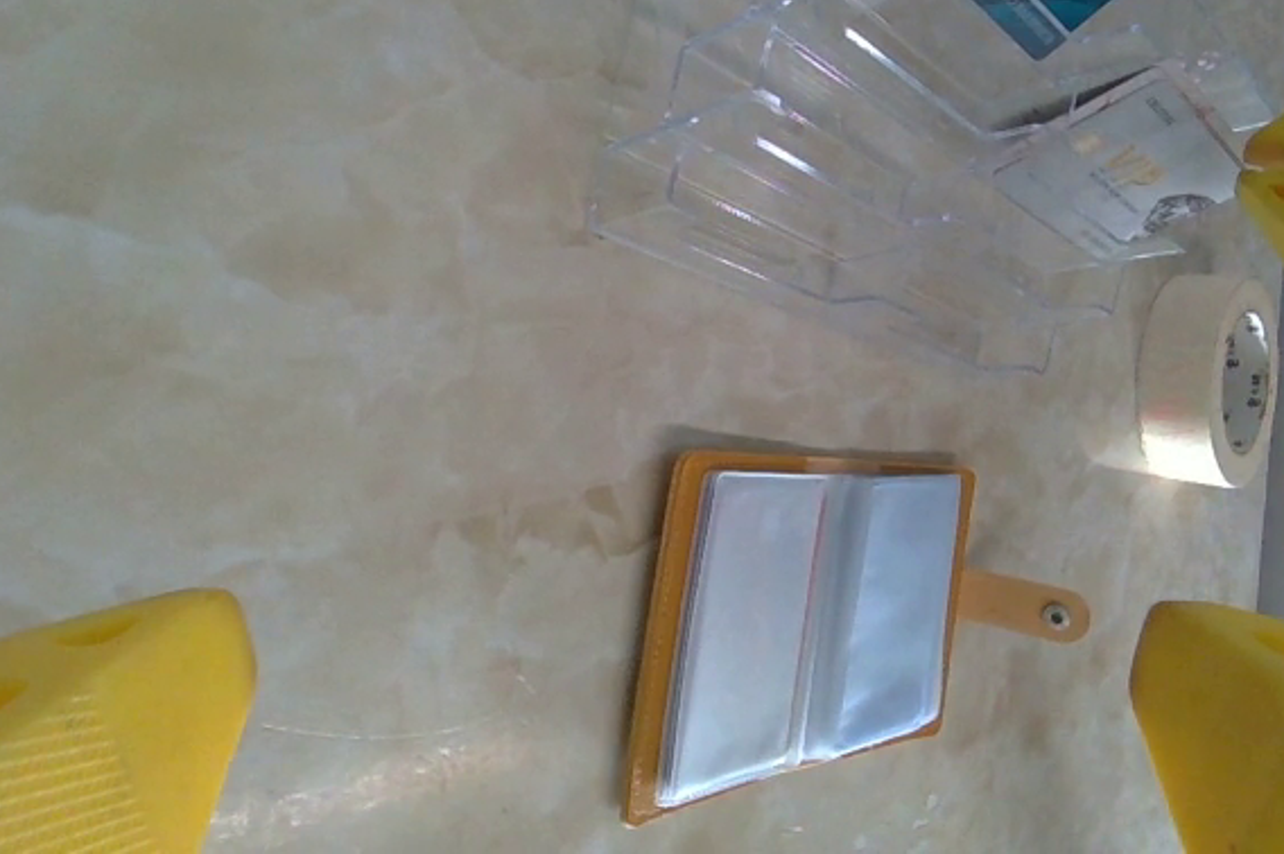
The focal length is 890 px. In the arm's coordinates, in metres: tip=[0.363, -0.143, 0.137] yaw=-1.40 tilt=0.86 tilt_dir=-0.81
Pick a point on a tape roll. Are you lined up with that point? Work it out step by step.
Tape roll: at (1208, 380)
Where the gripper would land if lowered vertically: (279, 476)
Error right in the picture ~ 0.439 m
Error up in the picture ~ -0.003 m
Picture right, in the arm's axes = (cos(yaw), sin(yaw)) = (cos(-1.40), sin(-1.40)) = (0.170, -0.985)
Picture up, in the arm's axes = (-sin(yaw), cos(yaw)) = (0.985, 0.170)
Move = error right * picture right + error up * picture up = 0.439 * (0.170, -0.985) + (-0.003) * (0.985, 0.170) = (0.072, -0.433) m
Goal = tip + move = (0.363, -0.143) + (0.072, -0.433) = (0.435, -0.576) m
Distance to move = sqrt(0.072**2 + (-0.433)**2) = 0.439 m
Lined up (within 0.02 m)? 0.439 >= 0.02, so no
